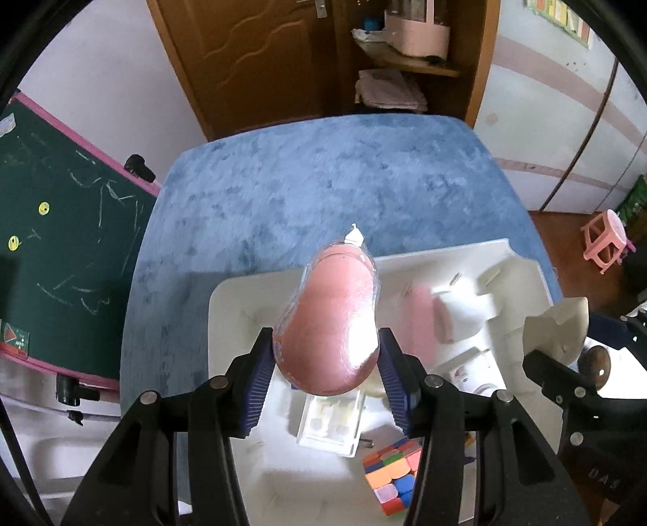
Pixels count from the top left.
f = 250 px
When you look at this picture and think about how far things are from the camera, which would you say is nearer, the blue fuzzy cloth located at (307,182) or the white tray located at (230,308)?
white tray

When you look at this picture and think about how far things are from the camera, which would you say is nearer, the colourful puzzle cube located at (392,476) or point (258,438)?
colourful puzzle cube located at (392,476)

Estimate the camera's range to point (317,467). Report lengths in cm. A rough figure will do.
19

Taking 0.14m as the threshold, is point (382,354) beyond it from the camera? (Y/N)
N.

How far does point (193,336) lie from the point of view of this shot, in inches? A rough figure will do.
10

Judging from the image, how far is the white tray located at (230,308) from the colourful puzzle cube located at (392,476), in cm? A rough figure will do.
20

